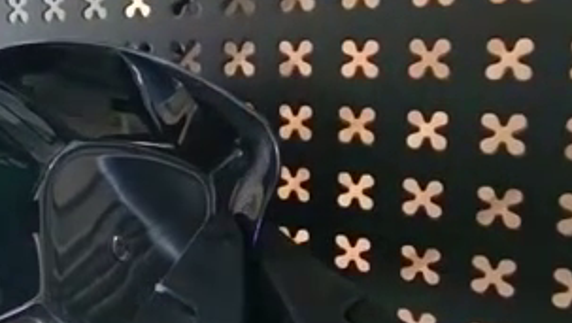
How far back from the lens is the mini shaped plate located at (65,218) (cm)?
12.4 centimeters
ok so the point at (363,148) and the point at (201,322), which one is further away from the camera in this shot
The point at (363,148)
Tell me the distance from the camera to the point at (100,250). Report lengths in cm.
12.3 centimeters
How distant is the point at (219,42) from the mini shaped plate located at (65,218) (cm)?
4.9 centimeters
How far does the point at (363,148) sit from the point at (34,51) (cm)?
6.6 centimeters
